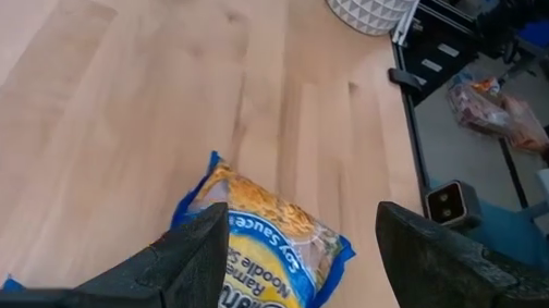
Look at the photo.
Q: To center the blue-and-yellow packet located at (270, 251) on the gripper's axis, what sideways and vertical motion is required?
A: Left by 1.2 cm; down by 8.3 cm.
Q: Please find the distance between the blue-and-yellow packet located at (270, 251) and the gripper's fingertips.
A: 13.7 cm.
